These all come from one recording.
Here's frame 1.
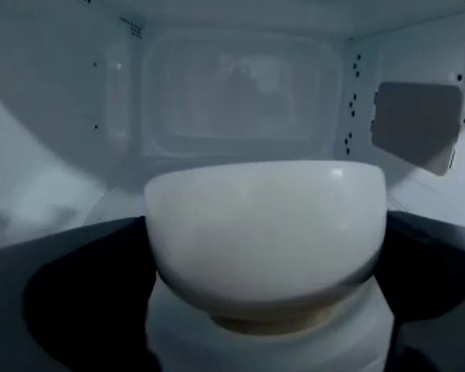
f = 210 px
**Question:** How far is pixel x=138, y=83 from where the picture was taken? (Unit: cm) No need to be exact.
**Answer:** Pixel x=138, y=83 appears at a camera distance of 25 centimeters.

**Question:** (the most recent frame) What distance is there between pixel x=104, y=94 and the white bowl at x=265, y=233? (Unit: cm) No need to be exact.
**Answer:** Taking depth into account, pixel x=104, y=94 and the white bowl at x=265, y=233 are 23 centimeters apart.

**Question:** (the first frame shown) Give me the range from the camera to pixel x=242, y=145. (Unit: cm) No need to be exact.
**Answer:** The distance between the camera and pixel x=242, y=145 comes out to 29 centimeters.

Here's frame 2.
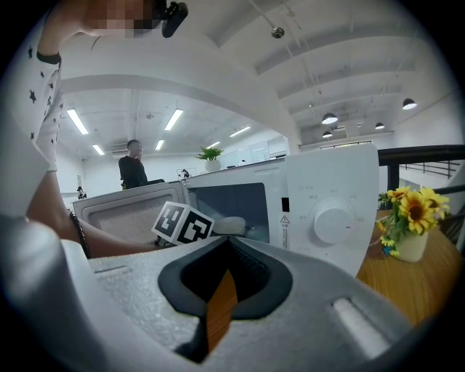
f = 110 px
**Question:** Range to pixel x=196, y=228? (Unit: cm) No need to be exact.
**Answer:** The camera sees pixel x=196, y=228 at a depth of 17 centimeters.

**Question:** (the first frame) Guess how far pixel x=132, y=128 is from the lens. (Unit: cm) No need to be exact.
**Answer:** Looking through the camera, pixel x=132, y=128 is about 26 centimeters away.

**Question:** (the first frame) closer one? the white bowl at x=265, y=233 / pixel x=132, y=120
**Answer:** Of the two, the white bowl at x=265, y=233 and pixel x=132, y=120, the one nearest the camera is the white bowl at x=265, y=233.

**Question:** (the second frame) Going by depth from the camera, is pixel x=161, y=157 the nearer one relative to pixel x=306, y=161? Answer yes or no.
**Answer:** No.

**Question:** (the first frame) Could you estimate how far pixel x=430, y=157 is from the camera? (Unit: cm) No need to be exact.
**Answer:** The distance between the lens and pixel x=430, y=157 is 13 centimeters.

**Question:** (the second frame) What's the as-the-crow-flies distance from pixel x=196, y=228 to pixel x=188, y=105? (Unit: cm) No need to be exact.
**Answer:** Pixel x=196, y=228 and pixel x=188, y=105 are 423 centimeters apart.

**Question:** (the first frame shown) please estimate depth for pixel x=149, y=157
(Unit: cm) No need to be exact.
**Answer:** From the lens, pixel x=149, y=157 is about 29 centimeters away.

